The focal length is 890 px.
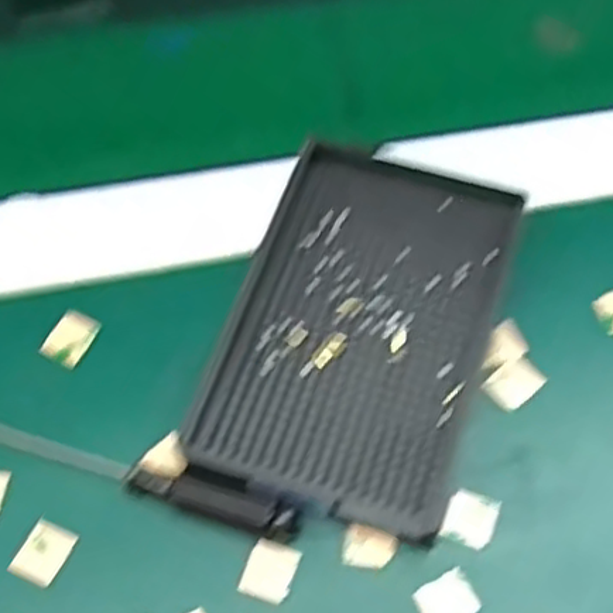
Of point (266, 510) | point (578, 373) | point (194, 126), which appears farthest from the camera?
point (194, 126)

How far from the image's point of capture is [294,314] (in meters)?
0.322

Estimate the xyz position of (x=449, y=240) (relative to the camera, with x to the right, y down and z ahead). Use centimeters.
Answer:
(5.4, -2.5, 33.4)

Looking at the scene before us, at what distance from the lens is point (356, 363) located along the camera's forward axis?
31.3 centimetres

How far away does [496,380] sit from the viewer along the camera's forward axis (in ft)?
1.045

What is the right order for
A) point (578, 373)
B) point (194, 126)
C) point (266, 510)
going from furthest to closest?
point (194, 126) → point (578, 373) → point (266, 510)

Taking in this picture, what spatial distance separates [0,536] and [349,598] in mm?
121

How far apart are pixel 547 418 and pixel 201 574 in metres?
0.132

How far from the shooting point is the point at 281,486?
292 millimetres

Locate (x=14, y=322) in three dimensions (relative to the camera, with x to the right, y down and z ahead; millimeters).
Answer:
(-109, 6, 340)

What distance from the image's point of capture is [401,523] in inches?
11.31

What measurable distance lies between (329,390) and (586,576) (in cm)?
10.7

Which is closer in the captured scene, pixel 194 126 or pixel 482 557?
pixel 482 557

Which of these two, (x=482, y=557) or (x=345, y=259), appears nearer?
(x=482, y=557)

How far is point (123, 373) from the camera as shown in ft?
1.081

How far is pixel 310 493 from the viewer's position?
0.957 ft

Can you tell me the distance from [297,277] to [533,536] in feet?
0.408

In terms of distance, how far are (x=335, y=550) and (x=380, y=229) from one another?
121 mm

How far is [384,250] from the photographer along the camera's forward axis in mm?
334

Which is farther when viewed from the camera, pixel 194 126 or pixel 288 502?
pixel 194 126

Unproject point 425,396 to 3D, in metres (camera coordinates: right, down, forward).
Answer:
(0.042, 0.031, 0.306)

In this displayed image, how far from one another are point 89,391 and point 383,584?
127 mm

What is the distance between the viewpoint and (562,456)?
308 mm
